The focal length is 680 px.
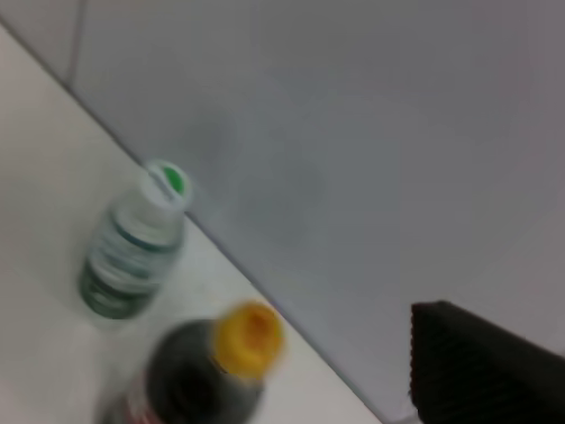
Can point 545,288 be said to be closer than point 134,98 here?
Yes

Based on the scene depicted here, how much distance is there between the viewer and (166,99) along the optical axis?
572 mm

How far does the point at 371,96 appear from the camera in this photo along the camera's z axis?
0.453 m

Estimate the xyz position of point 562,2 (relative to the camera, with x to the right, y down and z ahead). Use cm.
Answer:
(14.0, -10.5, 34.8)

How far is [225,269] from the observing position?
0.601 m

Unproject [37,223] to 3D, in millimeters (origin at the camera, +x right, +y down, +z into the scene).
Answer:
(-195, 9, 542)

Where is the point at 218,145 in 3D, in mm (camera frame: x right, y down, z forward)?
(-53, -55, 566)

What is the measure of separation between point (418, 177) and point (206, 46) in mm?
187

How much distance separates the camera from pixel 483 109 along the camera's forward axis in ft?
1.325

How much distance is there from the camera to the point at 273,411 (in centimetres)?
53.8

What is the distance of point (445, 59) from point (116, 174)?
306mm

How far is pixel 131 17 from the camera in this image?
0.543m

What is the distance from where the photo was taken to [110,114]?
629 millimetres

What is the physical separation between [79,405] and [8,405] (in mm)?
48

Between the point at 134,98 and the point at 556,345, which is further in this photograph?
the point at 134,98

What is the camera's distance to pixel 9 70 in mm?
604

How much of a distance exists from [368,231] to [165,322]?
0.180 metres

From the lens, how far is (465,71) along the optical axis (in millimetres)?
398

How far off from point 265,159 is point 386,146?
0.404 ft

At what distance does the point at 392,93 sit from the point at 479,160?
0.067m

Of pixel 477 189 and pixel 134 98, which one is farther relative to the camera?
pixel 134 98
